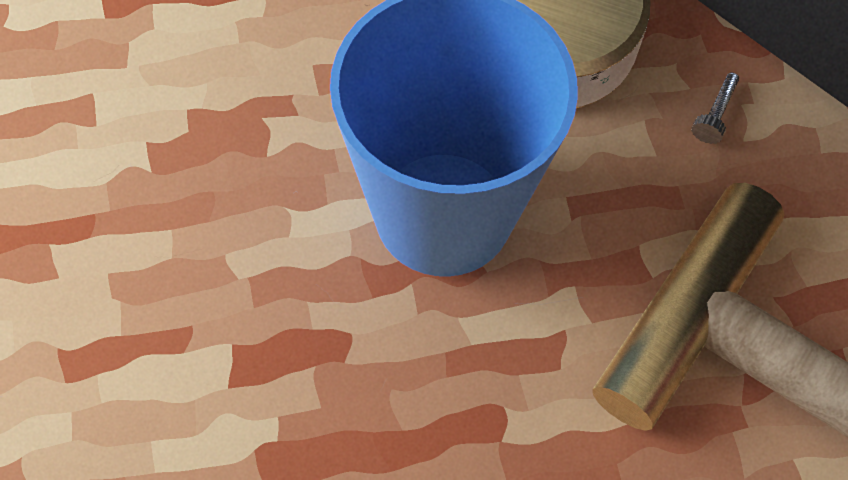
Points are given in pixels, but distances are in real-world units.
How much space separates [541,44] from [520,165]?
0.206 ft

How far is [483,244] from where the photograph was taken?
396 mm

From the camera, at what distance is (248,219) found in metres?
0.440

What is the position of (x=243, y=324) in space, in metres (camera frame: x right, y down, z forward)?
(-0.075, 0.035, 0.419)

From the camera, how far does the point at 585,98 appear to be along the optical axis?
0.456 metres

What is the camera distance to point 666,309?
1.309 ft

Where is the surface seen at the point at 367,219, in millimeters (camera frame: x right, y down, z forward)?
(-25, -9, 441)

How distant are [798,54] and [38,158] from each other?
0.345m

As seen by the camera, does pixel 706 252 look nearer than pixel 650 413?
No

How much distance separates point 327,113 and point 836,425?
251mm

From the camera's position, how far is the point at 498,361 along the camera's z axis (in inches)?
16.32

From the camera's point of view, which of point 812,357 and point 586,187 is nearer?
point 812,357

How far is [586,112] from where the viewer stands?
0.466 metres

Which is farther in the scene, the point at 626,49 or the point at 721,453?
the point at 626,49

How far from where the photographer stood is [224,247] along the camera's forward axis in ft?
1.423

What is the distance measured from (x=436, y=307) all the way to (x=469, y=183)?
0.193ft

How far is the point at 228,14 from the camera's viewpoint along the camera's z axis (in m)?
0.485
